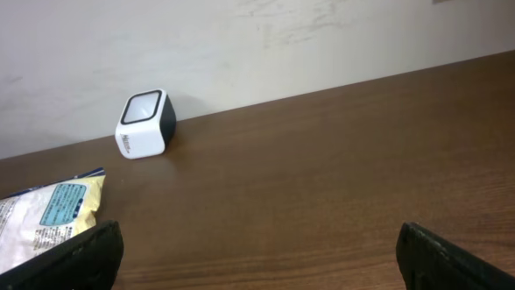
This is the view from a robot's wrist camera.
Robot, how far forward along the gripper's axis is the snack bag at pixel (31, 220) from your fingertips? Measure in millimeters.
180

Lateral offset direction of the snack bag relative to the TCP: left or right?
left

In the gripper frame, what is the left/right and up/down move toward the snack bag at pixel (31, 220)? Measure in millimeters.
left: 264 and down: 158

